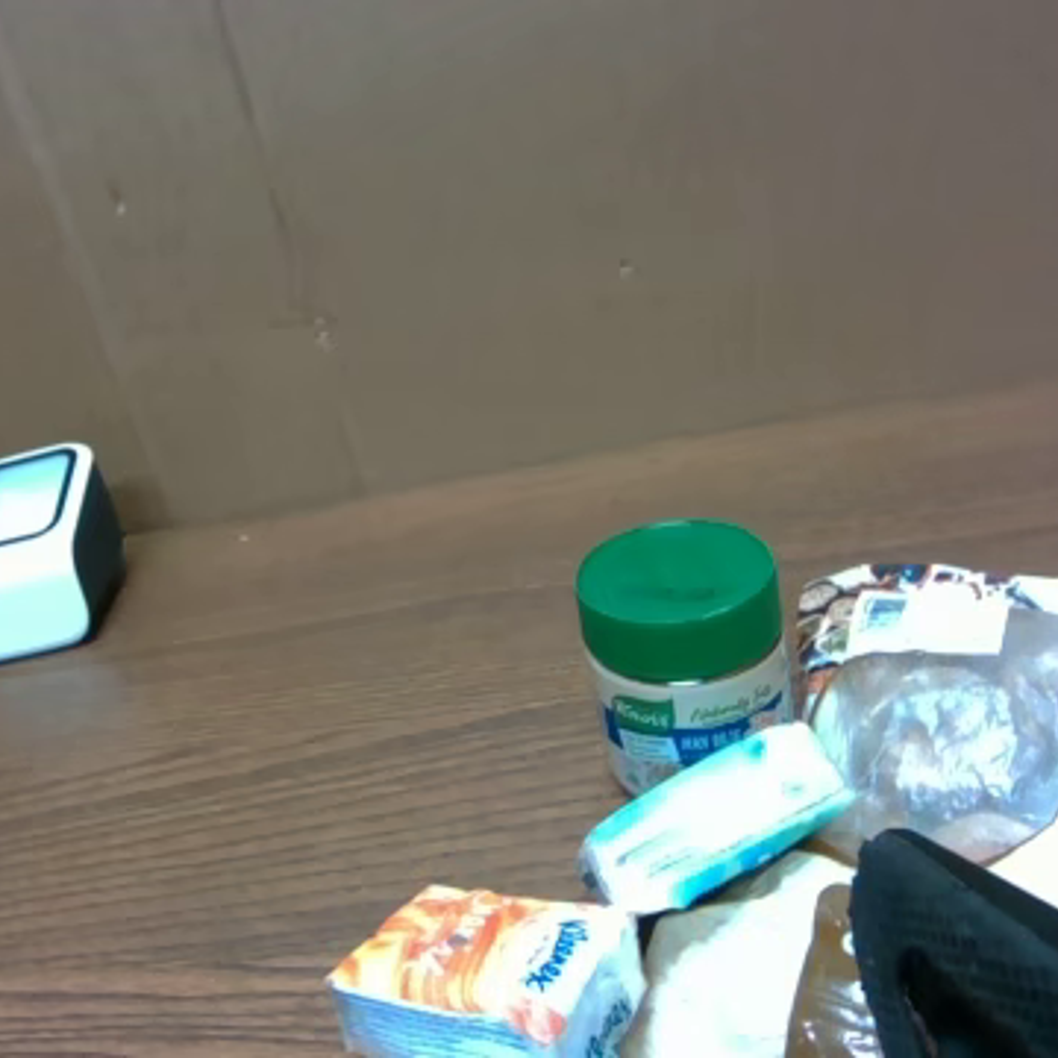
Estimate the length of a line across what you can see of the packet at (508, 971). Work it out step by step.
Real span ≈ 8.4 cm
Endpoints: (333, 971), (639, 971)
Apparent span = 639 − 333 = 306 px
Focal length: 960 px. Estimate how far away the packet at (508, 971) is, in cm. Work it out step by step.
Distance = focal length × real span ÷ apparent span = 960 × 8.4 ÷ 306 = 26.4 cm
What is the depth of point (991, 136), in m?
0.499
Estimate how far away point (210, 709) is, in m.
0.466
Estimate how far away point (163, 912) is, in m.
0.352
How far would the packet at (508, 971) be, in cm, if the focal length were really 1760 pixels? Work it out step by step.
Distance = focal length × real span ÷ apparent span = 1760 × 8.4 ÷ 306 = 48.3 cm
